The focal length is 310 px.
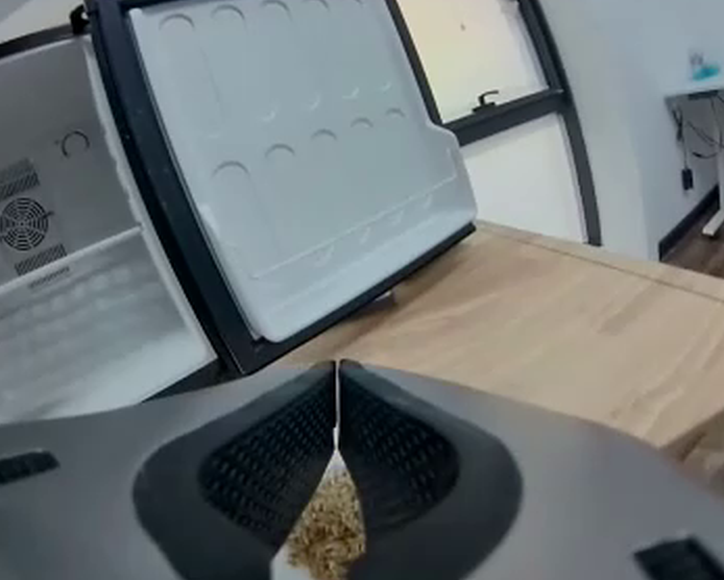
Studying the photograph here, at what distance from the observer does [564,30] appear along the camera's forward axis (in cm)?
90.4

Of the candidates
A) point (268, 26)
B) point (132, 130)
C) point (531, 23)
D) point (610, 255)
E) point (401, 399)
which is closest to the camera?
point (401, 399)

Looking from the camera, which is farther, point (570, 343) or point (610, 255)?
point (610, 255)

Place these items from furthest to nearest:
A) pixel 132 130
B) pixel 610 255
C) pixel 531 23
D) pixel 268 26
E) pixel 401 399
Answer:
pixel 531 23
pixel 610 255
pixel 268 26
pixel 132 130
pixel 401 399

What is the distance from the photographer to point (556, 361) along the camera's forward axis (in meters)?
0.252

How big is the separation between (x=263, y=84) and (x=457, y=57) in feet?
3.526

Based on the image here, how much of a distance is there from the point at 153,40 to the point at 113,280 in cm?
38.6

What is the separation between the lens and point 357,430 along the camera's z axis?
0.108 metres

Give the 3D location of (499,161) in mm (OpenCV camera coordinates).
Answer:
(576, -501, 1163)

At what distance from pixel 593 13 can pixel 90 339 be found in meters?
1.780

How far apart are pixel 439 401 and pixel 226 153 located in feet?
1.011

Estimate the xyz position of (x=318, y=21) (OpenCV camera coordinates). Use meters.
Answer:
(-0.052, -0.330, 0.297)

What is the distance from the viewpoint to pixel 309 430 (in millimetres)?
102

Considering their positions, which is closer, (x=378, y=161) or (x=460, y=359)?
(x=460, y=359)

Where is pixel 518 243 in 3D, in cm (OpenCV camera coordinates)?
(24.2, -6.4, 46.0)

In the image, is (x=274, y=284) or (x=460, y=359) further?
(x=274, y=284)

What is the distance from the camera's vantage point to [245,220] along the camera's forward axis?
1.034ft

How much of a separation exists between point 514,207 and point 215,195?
1.271 metres

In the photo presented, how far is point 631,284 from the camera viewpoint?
0.278 m

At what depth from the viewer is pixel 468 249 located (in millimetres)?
516

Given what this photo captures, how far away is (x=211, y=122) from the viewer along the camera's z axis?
271 millimetres

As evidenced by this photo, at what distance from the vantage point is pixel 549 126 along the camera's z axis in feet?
3.823

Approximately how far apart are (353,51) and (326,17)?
57mm
